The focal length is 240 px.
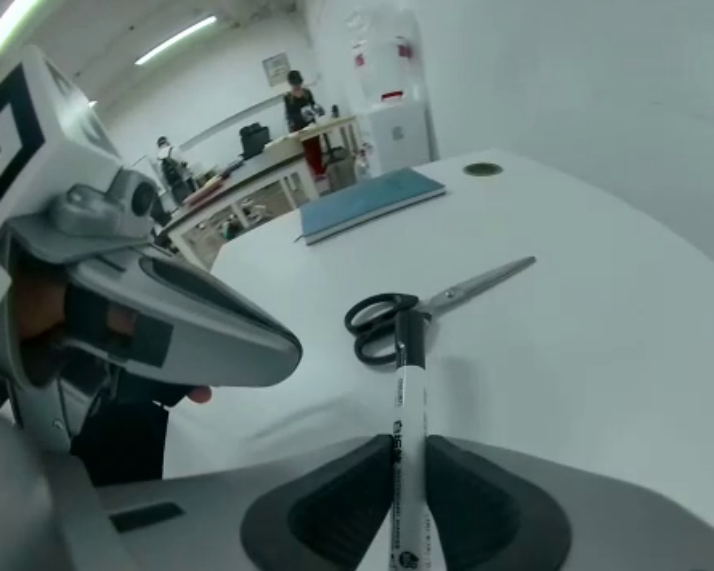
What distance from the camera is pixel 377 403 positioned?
0.148m

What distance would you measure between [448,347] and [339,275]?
14.6 cm

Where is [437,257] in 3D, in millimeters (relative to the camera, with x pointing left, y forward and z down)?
(-80, 235, -30)

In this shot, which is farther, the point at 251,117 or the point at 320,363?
the point at 251,117

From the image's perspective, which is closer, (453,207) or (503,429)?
(503,429)

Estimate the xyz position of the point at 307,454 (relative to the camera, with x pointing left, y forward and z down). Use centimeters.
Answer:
(3.7, 13.8, 10.9)

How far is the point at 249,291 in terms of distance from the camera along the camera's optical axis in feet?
1.007

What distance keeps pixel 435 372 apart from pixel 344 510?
0.105 m

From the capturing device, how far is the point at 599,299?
136 millimetres

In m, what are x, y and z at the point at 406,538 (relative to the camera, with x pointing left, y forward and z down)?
(-0.016, 0.072, 0.112)

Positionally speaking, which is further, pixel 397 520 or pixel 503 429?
pixel 503 429

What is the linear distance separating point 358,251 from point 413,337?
0.590 ft

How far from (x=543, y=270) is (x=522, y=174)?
25.4 centimetres

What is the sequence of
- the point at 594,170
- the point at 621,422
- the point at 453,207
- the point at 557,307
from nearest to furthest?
the point at 621,422 → the point at 557,307 → the point at 453,207 → the point at 594,170

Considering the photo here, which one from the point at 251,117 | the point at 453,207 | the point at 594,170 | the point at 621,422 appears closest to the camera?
the point at 621,422

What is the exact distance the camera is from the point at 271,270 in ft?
1.068

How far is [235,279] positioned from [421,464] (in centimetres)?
34.1

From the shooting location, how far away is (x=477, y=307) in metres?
0.174

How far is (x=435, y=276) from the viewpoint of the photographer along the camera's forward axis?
0.215 meters

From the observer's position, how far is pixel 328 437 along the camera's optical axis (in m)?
0.142

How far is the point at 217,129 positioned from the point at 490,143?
508.5cm

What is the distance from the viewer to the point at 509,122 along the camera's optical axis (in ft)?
1.895

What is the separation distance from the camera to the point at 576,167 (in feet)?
1.341
